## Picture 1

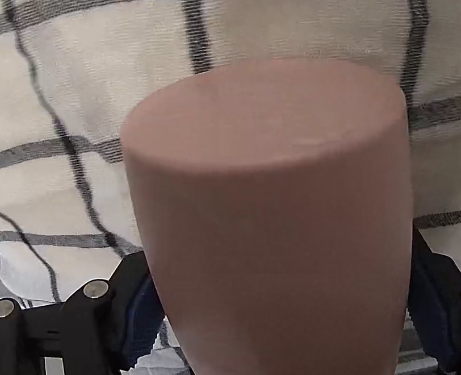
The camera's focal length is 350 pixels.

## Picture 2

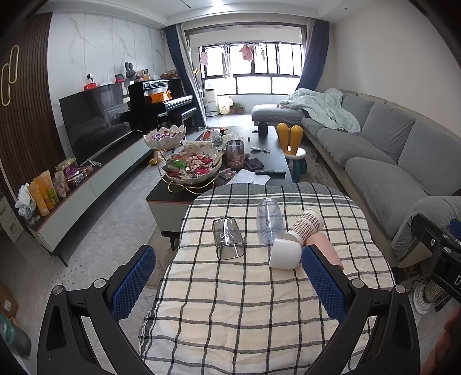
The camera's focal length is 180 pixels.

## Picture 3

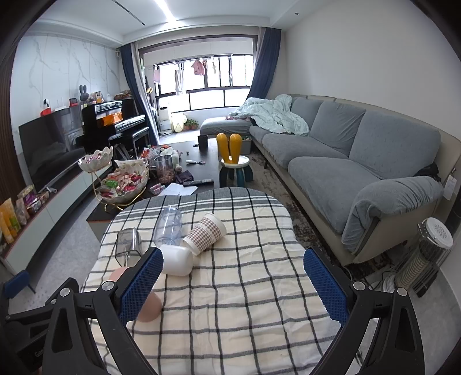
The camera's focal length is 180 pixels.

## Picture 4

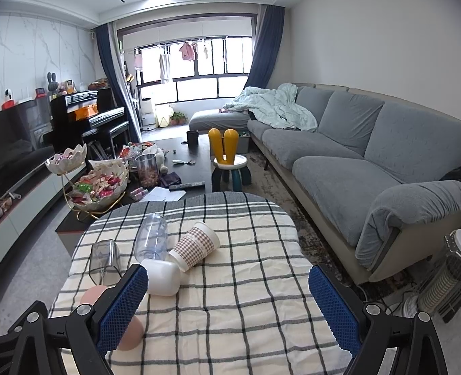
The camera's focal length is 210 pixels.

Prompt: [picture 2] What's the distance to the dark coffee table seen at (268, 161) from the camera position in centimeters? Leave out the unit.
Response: 99.2

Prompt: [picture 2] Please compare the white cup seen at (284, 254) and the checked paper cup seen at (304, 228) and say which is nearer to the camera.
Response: white cup

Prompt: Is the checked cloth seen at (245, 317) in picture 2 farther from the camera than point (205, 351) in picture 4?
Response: yes

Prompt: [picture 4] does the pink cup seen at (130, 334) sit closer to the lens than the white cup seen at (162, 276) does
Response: yes

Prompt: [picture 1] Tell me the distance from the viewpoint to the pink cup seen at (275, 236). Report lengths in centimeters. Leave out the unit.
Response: 5.8

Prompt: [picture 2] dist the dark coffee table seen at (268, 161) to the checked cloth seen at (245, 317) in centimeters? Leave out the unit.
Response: 85.2

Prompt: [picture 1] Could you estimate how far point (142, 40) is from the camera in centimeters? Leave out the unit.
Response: 8.5

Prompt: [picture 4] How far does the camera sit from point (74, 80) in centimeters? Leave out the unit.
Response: 207.7

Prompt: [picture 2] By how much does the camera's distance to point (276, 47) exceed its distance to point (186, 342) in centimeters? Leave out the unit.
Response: 286.0

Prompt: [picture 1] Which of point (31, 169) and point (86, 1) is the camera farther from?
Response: point (31, 169)

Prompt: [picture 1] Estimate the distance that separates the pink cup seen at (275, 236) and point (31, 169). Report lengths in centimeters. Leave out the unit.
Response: 10.9

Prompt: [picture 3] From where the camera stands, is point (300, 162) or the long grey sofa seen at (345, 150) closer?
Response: point (300, 162)

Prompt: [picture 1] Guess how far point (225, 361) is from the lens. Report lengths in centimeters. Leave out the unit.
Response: 7.9

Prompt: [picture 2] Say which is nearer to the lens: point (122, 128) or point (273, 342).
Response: point (273, 342)

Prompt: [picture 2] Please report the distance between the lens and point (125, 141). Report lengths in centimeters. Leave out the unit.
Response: 179.6

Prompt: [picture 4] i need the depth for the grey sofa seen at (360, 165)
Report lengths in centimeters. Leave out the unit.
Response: 109.4

